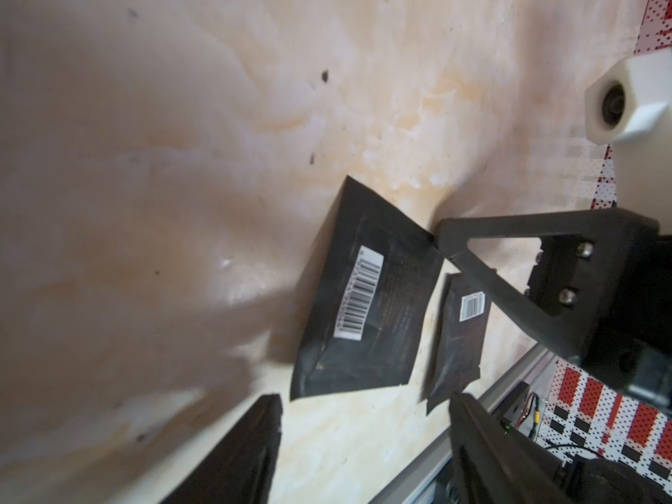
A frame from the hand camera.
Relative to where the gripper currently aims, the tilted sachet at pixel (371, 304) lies 4 millimetres to the right and 7 millimetres up.
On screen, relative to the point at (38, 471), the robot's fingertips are higher.
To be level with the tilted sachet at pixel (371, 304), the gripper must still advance 44 millimetres.
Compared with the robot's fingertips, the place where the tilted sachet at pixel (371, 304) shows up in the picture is higher.
